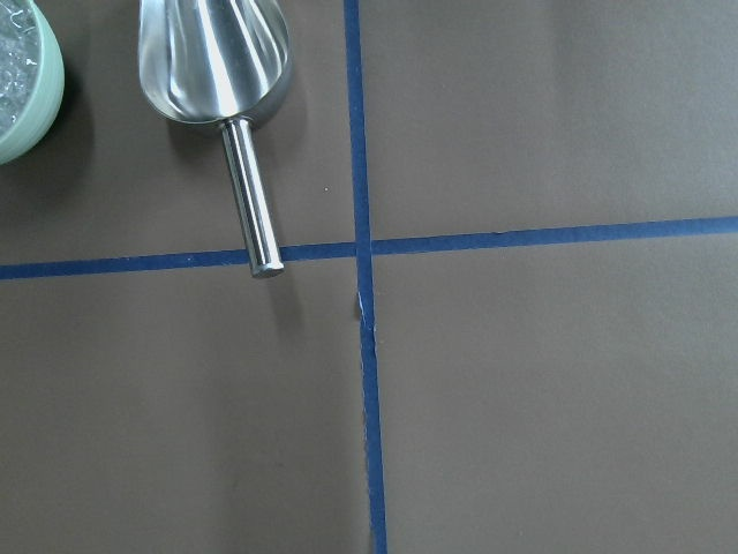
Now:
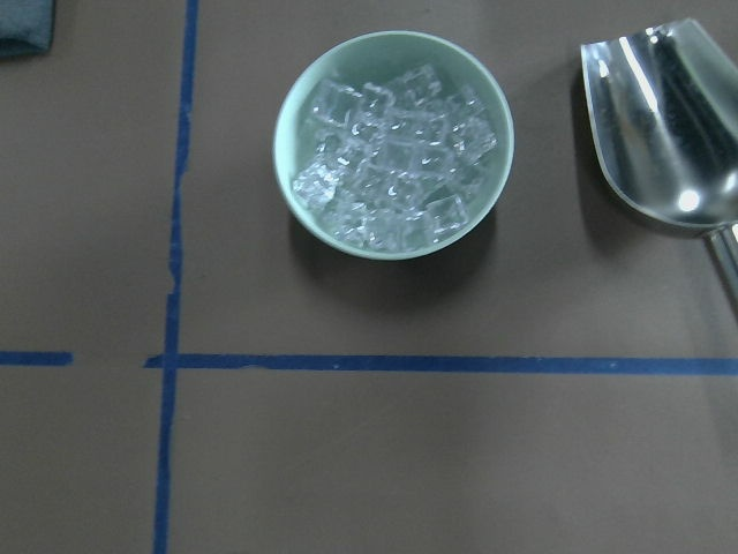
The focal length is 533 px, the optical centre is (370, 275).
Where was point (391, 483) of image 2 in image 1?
[4, 377]
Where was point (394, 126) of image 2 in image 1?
out of view
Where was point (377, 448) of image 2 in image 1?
out of view
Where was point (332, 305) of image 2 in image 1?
out of view
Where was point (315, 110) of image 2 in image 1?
out of view
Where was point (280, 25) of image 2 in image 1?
out of view
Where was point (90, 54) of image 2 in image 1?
out of view
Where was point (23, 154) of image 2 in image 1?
out of view
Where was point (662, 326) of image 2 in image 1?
[231, 222]
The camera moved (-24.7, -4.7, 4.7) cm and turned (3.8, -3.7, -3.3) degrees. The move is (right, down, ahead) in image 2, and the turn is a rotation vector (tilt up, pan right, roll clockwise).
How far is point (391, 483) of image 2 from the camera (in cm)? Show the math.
Same point in image 1: (4, 377)
Lens distortion: small
Corrected for the turn = (4, 377) rotated by (-3.8, 3.7, 3.3) degrees = (42, 389)
Disparity in x = 42 - 391 = -349 px
Pixels from centre = 42 - 370 = -328 px
Depth = (focal length · move right - pixels from centre · move ahead) / disparity = (533 · (-24.7) - (-328) · 4.7) / (-349) = (-13165.1 - (-1541.6)) / (-349) = -11623.5 / (-349) = 33.3 cm
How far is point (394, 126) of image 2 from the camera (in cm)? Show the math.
Same point in image 1: out of view, so can't triangulate
Depth by eye ≈ 32.6 cm
